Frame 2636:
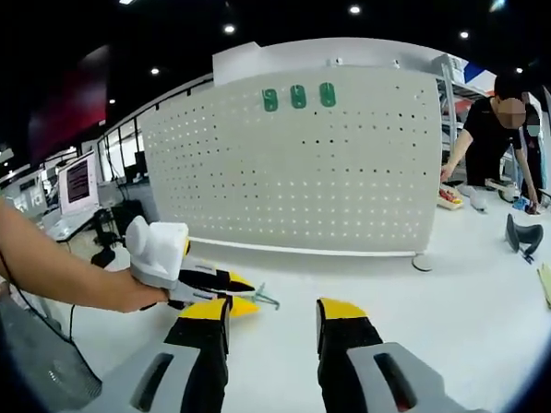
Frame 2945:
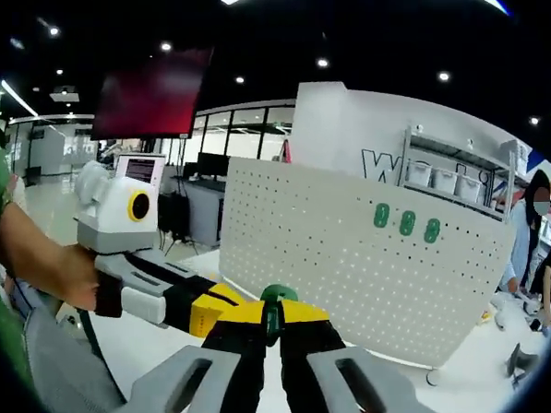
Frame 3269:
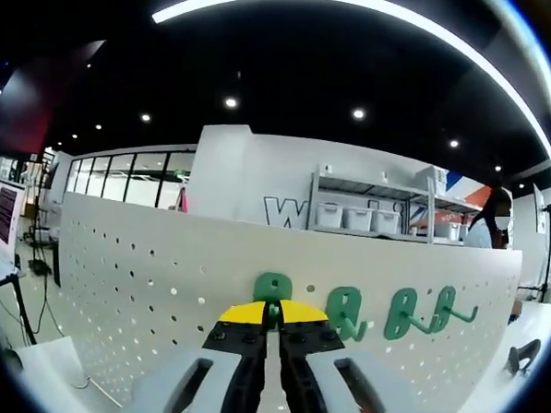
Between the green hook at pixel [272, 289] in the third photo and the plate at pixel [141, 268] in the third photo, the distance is 11.5 centimetres.
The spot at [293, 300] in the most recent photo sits 12.0 centimetres from the camera.
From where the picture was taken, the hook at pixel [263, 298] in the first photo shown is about 29.2 centimetres away.
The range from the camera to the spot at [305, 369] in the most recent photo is 4.6 centimetres.
